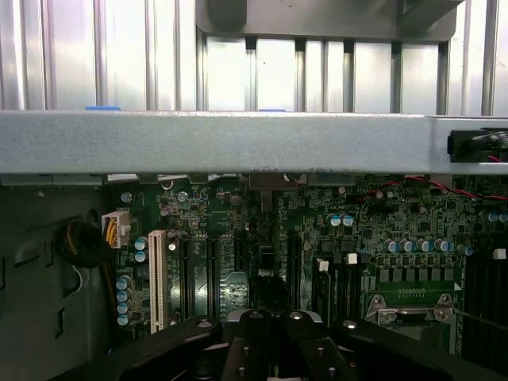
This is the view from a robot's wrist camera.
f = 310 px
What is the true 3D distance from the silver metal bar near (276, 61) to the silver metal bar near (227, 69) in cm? It comes to 4.0 cm.
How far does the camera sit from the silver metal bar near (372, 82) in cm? 25.4 cm, roughly.
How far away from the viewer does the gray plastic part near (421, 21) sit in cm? It's 23.6 cm away.
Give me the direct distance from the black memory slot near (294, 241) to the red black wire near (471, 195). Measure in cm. Straight line: 14.4 cm.
